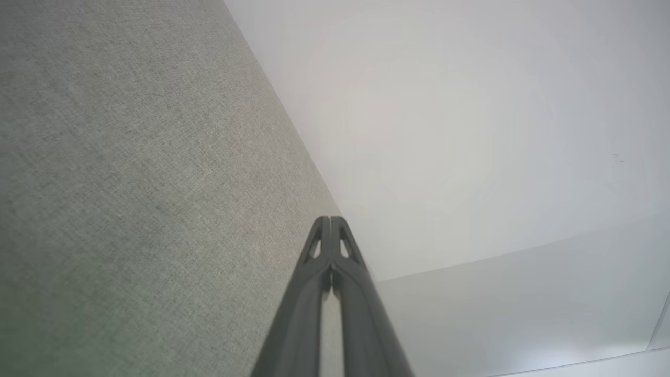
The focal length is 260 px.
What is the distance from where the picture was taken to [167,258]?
0.519 ft

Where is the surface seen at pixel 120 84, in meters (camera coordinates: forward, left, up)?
(0.168, 0.144, 0.064)

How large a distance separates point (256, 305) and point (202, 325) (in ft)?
0.16

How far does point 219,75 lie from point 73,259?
217mm

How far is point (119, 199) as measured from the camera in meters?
0.14

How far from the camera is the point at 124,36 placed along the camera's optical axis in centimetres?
18.3

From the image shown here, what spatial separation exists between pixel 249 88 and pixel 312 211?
7.15 inches

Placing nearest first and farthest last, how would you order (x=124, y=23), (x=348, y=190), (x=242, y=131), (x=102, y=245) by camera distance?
1. (x=102, y=245)
2. (x=124, y=23)
3. (x=242, y=131)
4. (x=348, y=190)

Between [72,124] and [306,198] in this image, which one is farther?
[306,198]

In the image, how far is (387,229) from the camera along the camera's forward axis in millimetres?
777

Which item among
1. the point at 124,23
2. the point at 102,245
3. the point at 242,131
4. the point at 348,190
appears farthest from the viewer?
the point at 348,190

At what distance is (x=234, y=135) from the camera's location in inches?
10.16

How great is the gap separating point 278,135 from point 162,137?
0.18 m

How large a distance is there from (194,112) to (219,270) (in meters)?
0.13

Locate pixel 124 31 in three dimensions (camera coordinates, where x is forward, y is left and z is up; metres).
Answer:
(0.185, 0.157, 0.111)

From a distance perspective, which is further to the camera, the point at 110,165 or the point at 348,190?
the point at 348,190

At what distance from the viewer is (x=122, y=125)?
16.0 centimetres

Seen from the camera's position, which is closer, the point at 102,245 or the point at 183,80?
the point at 102,245

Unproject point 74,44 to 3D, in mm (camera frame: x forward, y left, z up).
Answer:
(148, 160, 83)

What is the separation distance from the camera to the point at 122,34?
182 mm

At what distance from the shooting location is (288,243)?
0.27 metres

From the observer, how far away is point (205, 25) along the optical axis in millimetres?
291
